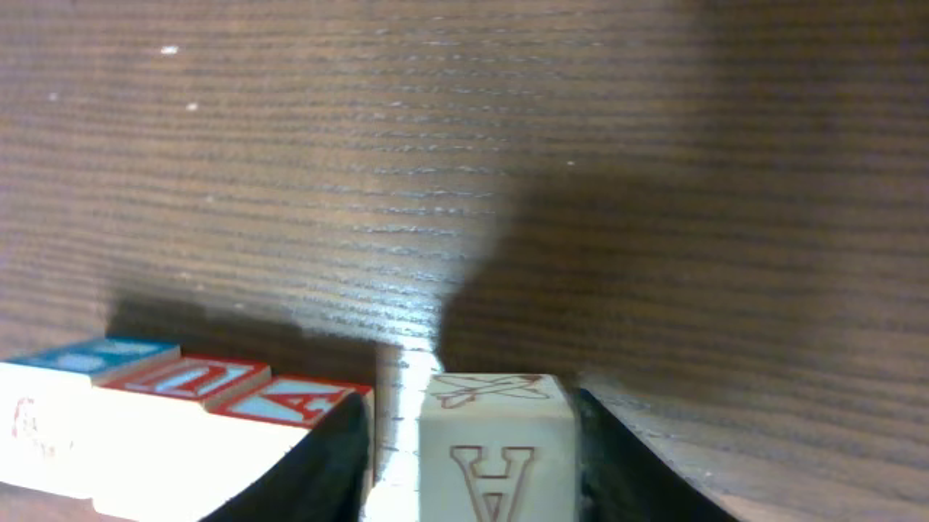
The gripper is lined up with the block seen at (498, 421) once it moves 7 mm right and 11 mm up.
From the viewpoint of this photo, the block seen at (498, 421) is 82 mm away.
